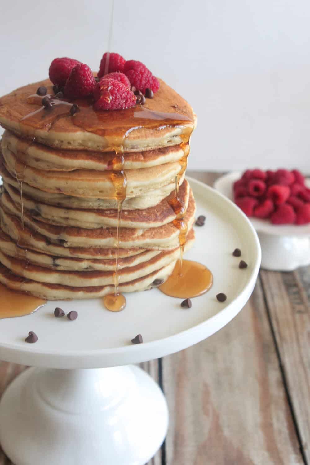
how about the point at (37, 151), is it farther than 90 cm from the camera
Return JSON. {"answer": false}
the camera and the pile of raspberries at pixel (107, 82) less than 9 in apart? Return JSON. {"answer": false}
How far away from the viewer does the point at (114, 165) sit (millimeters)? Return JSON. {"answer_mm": 396}
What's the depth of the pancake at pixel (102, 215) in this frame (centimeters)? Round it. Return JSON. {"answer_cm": 41}
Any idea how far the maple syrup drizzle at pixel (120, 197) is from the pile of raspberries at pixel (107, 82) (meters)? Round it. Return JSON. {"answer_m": 0.06}
